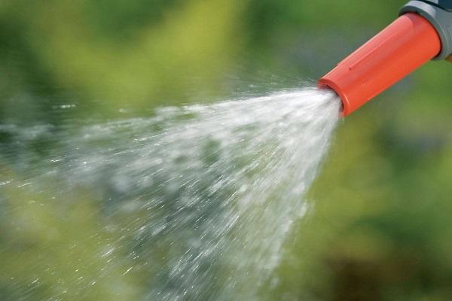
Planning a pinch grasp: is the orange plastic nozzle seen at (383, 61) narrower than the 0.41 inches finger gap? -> nope
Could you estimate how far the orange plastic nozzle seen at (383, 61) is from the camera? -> 20.8 inches
